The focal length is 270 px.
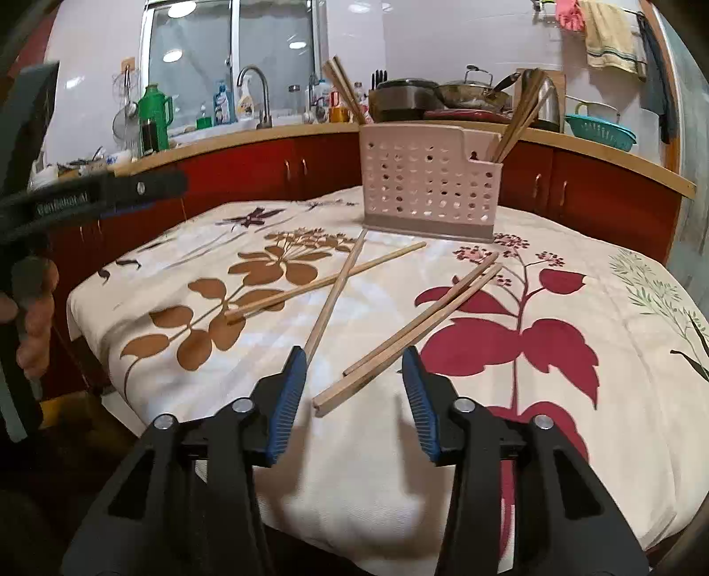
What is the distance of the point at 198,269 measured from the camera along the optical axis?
0.306 meters

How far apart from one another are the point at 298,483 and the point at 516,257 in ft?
1.054

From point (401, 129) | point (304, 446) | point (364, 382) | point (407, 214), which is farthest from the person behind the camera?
point (407, 214)

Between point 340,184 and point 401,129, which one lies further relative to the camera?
point 340,184

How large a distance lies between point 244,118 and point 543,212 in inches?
56.50

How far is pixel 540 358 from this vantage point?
15.8 centimetres

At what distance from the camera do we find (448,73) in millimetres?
1115

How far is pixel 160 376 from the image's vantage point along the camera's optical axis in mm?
156

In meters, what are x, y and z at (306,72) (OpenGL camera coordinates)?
(-0.312, 1.353, -1.332)

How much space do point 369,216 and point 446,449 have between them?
34.4 centimetres

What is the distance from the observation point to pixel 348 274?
0.269 meters

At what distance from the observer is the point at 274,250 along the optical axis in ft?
1.108

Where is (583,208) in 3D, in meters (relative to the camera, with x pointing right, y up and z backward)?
(0.580, 0.196, -0.491)

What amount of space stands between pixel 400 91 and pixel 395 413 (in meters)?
1.262

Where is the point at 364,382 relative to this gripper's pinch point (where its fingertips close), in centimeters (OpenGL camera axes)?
(0.5, -2.3, -2.9)

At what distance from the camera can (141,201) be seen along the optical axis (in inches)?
4.54

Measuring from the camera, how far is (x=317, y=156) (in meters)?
0.919

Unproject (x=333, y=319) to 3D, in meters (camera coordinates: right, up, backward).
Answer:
(-0.018, -0.027, -0.213)

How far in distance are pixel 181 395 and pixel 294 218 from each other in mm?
358

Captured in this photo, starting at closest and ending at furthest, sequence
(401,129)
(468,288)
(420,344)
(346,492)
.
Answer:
(346,492) → (420,344) → (468,288) → (401,129)

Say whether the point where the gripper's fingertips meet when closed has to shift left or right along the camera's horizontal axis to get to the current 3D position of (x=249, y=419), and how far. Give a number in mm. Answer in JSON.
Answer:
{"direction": "left", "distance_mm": 34}

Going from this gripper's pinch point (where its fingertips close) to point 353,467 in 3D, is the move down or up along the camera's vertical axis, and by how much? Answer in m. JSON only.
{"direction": "down", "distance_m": 0.052}

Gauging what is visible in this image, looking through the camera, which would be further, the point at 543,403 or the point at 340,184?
the point at 340,184

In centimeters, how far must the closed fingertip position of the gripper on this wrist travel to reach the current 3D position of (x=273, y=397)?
5.4

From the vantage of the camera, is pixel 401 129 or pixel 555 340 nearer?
pixel 555 340

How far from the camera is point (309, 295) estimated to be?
0.797 ft
